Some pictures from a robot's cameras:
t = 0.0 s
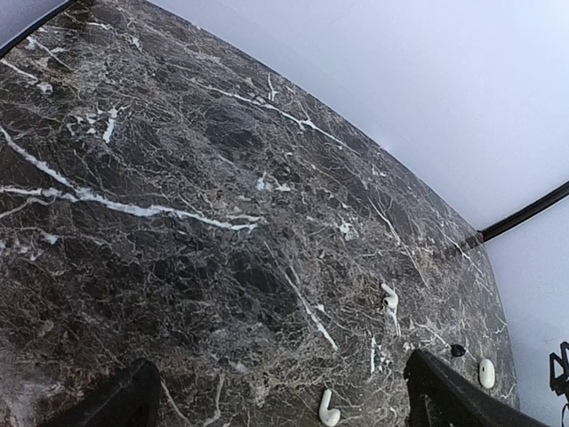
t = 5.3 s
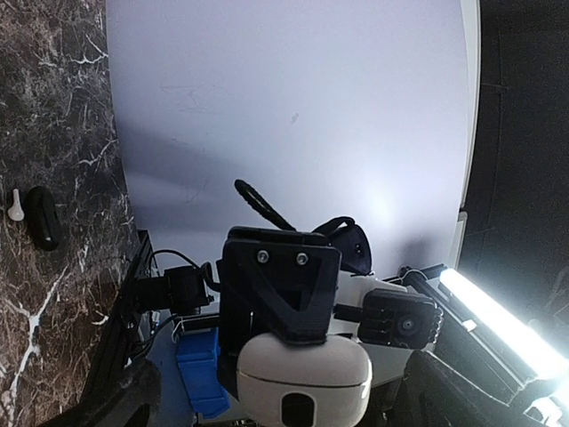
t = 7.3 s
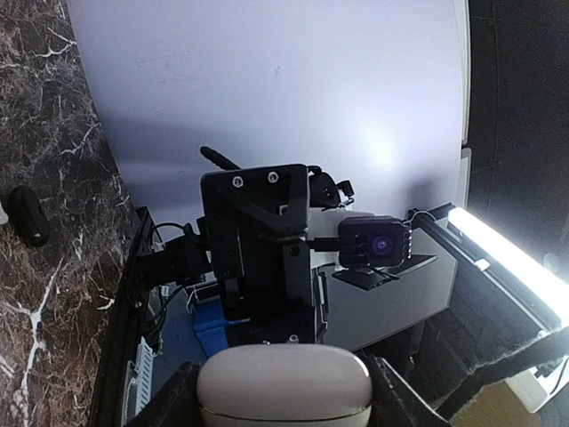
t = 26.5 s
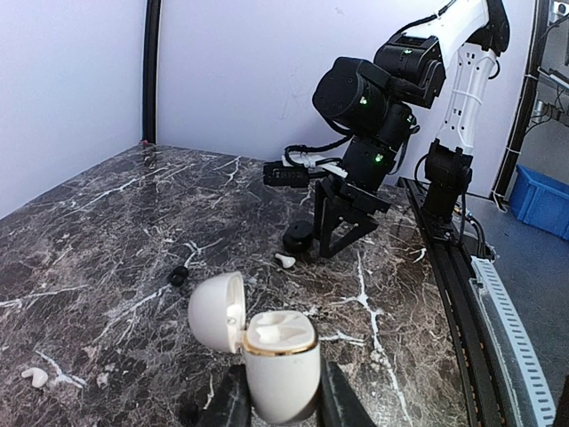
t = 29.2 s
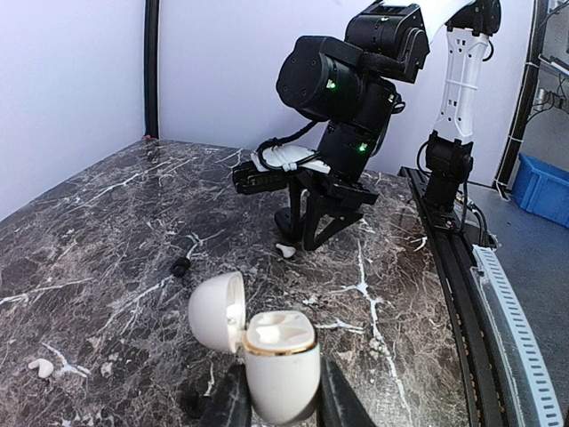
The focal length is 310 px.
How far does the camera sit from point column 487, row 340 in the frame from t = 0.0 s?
Approximately 50.0 centimetres.
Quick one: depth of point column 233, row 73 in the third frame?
Point column 233, row 73 in the third frame sits about 61.6 centimetres away.
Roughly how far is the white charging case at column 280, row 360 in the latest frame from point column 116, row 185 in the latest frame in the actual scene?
Roughly 56.1 centimetres in a straight line.
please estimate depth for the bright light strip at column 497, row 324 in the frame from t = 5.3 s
54.9 centimetres.
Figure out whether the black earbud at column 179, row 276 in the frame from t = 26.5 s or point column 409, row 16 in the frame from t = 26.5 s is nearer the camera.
The black earbud at column 179, row 276 in the frame from t = 26.5 s, I think.
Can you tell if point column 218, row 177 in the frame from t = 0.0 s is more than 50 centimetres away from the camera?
no
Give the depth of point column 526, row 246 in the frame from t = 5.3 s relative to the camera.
Its depth is about 237.1 centimetres.
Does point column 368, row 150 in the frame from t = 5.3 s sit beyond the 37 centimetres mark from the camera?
yes
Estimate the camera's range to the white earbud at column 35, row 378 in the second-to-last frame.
Around 18.0 centimetres.
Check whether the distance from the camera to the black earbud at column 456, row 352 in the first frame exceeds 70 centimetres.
no
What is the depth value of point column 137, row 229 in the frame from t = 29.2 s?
It's roughly 41.5 centimetres from the lens.
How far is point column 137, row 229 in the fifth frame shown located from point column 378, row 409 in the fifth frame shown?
Roughly 38.1 centimetres in a straight line.
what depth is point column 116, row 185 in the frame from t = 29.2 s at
It's about 53.0 centimetres away.
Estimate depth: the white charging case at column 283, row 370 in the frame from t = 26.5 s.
I'd say 7.1 centimetres.
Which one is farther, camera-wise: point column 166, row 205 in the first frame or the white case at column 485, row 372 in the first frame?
The white case at column 485, row 372 in the first frame lies farther out.
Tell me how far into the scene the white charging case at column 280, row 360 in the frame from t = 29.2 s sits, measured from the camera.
Approximately 7.2 centimetres.
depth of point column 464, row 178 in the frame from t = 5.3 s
Somewhere near 87.0 centimetres.
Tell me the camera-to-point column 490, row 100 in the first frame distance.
About 47.5 centimetres from the camera.
